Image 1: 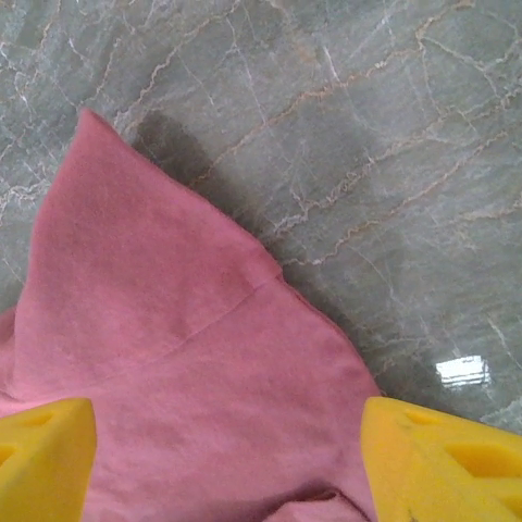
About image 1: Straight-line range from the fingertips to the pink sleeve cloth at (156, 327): 6 cm.
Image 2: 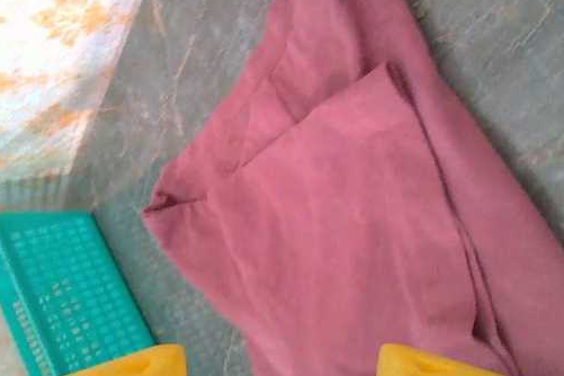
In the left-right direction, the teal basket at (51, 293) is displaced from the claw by 23 cm left.
